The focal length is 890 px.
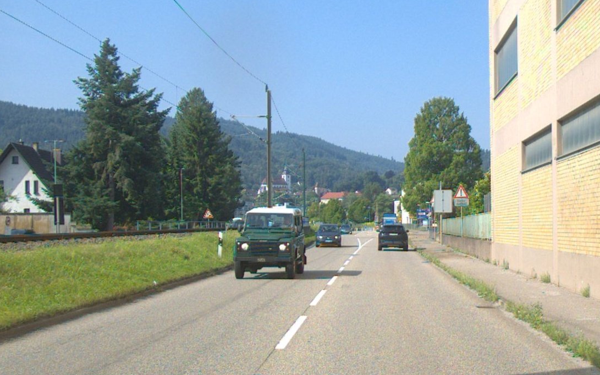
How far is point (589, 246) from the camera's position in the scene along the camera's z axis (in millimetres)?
17403

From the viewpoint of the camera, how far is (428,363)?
31.8 feet

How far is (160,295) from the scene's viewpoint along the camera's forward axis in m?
19.5

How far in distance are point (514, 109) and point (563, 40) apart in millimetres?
7456

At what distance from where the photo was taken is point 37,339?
12.3m

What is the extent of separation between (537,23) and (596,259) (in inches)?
333

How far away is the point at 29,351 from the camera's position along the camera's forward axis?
1121 centimetres

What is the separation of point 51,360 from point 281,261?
16.3 meters

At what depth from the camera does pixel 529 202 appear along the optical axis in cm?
2463

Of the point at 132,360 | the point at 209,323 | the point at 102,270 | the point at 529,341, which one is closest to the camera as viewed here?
the point at 132,360

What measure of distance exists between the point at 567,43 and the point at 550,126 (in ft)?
9.51

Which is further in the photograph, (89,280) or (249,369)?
(89,280)

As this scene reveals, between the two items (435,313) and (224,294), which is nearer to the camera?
(435,313)

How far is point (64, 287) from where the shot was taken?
16.3 m

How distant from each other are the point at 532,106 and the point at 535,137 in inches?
32.3

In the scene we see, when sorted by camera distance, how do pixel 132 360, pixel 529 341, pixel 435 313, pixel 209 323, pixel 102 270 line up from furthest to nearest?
pixel 102 270
pixel 435 313
pixel 209 323
pixel 529 341
pixel 132 360

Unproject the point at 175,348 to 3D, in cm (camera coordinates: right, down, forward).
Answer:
(-155, 192, 1118)

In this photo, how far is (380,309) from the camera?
1605 cm

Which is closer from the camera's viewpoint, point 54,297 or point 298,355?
point 298,355

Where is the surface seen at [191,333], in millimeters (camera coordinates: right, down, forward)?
(-1525, 1968, 12681)

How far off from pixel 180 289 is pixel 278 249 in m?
5.53

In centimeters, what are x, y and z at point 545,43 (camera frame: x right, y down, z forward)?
(616, -346, 2202)

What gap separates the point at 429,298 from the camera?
18.6 meters
